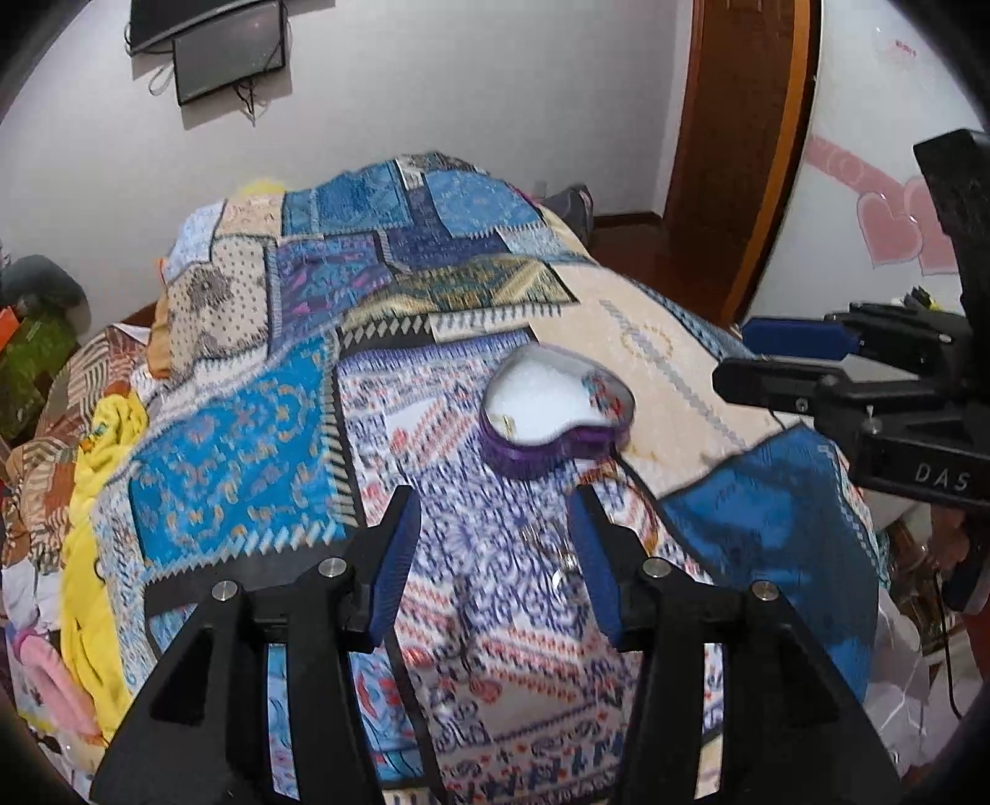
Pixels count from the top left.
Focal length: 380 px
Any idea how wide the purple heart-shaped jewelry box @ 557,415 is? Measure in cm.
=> About 9.6 centimeters, judging by the image.
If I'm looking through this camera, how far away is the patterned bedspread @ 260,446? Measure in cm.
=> I'd say 24.3 centimeters.
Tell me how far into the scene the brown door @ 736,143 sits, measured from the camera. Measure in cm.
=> The depth is 124.9 centimeters.
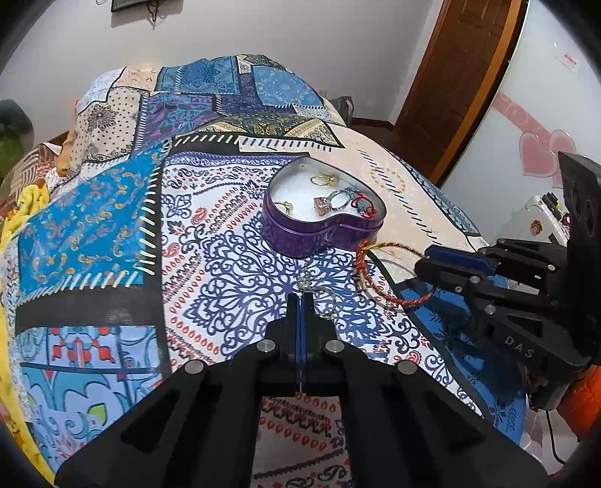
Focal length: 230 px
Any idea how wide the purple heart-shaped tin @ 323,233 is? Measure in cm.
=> About 9.0 centimeters, judging by the image.
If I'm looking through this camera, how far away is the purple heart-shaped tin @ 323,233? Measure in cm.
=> I'd say 16.2 centimeters.
